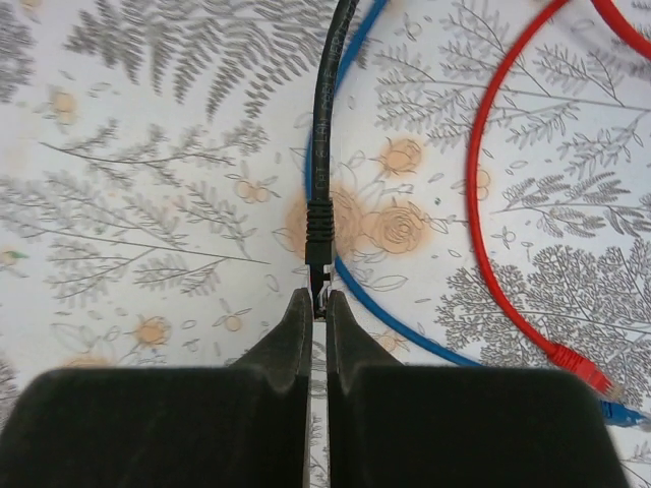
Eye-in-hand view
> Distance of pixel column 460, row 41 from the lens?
8.1 in
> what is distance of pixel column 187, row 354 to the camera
9.2 in
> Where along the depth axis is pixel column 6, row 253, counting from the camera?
8.8 in
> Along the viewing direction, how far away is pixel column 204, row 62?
8.2 in
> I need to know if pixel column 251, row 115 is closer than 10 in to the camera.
yes
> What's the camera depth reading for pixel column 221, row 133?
8.4 in
